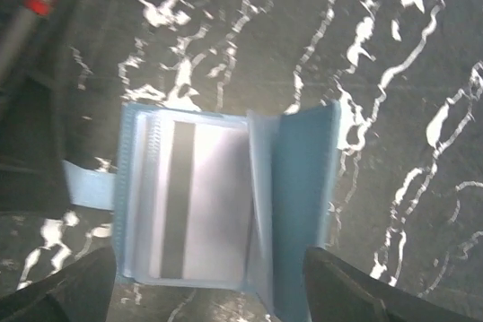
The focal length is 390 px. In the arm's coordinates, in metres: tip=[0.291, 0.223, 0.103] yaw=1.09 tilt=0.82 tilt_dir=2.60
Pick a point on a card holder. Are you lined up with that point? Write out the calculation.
Card holder: pixel (216, 194)
Where the gripper would land if lowered straight down: (200, 231)
Offset right in the image ≈ 0.009 m
Offset up in the image ≈ 0.021 m
Image right, in the arm's axes = (cos(yaw), sin(yaw)) = (cos(1.09), sin(1.09)) = (0.462, 0.887)
Image up, in the arm's axes = (-sin(yaw), cos(yaw)) = (-0.887, 0.462)
Move = offset right × image right + offset up × image up = 0.009 × (0.462, 0.887) + 0.021 × (-0.887, 0.462) = (-0.014, 0.018) m
Target = tip + move = (0.291, 0.223) + (-0.014, 0.018) = (0.277, 0.241) m
Length of the move = √((-0.014)² + 0.018²) = 0.023 m
Lined up (within 0.02 m)? 0.023 ≥ 0.02, so no
